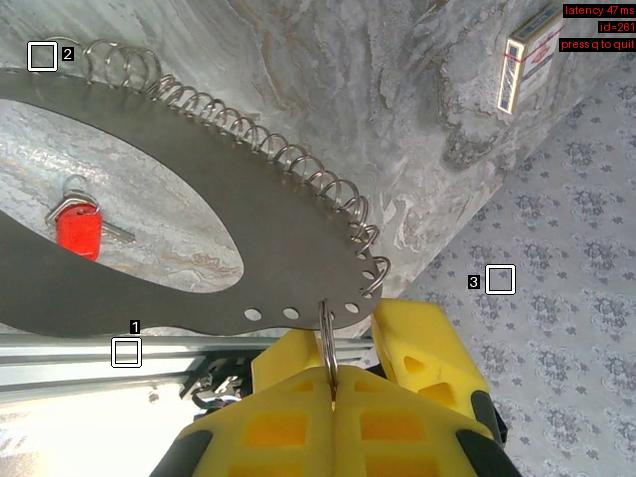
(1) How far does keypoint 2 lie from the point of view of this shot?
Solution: 6.4in
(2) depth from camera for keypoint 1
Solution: 12.7in
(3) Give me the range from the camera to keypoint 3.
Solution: 25.4in
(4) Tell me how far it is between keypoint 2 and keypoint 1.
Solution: 9.4in
